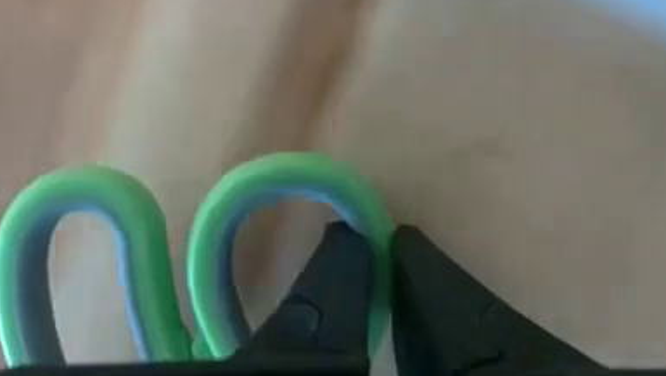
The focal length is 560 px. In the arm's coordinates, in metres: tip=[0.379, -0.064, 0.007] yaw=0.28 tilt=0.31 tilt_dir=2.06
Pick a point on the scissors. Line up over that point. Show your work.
Scissors: pixel (153, 250)
Going straight down, the gripper lands at: (387, 253)
Offset right in the image: about -0.044 m
Offset up in the image: about 0.002 m
Image right, in the arm's axes = (cos(yaw), sin(yaw)) = (cos(0.28), sin(0.28)) = (0.961, 0.276)
Image up, in the arm's axes = (-sin(yaw), cos(yaw)) = (-0.276, 0.961)
Move = offset right * image right + offset up * image up = -0.044 * (0.961, 0.276) + 0.002 * (-0.276, 0.961) = (-0.043, -0.010) m
New position = tip + move = (0.379, -0.064) + (-0.043, -0.010) = (0.336, -0.074) m
Length of the move = sqrt((-0.043)^2 + (-0.010)^2) = 0.044 m
Lined up before moving (within 0.02 m)? 0.044 >= 0.02, so no
